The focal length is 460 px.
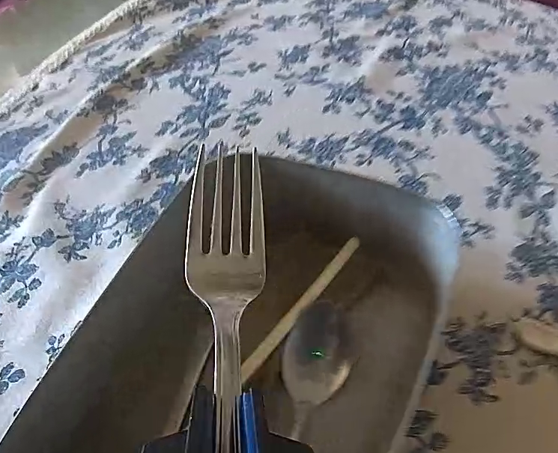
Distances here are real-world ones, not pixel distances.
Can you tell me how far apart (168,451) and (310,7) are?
49.0cm

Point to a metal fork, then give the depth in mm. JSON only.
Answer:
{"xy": [226, 264], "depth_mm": 153}

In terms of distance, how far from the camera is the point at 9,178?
0.31 metres

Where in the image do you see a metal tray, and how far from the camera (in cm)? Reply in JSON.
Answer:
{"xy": [95, 369], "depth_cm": 16.7}

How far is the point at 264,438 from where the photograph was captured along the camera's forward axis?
9.5 centimetres

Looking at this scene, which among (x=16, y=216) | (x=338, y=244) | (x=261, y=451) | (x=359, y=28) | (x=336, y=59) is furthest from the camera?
(x=359, y=28)

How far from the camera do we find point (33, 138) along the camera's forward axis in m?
0.36

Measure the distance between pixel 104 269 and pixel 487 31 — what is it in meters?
0.43

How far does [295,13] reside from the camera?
0.47 metres

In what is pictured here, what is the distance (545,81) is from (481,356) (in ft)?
0.95

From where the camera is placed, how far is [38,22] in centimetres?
60.3

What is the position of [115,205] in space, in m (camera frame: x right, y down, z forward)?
(-0.103, -0.015, 0.282)

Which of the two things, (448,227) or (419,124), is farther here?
(419,124)

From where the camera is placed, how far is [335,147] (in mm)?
300

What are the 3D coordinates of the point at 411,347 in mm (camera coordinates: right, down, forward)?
(61, 53, 199)

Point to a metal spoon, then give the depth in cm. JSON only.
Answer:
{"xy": [316, 354], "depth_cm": 19.1}

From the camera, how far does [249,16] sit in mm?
469

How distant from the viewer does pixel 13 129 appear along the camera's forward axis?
372 millimetres

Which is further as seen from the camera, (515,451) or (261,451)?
(515,451)

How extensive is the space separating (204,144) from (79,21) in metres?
0.40
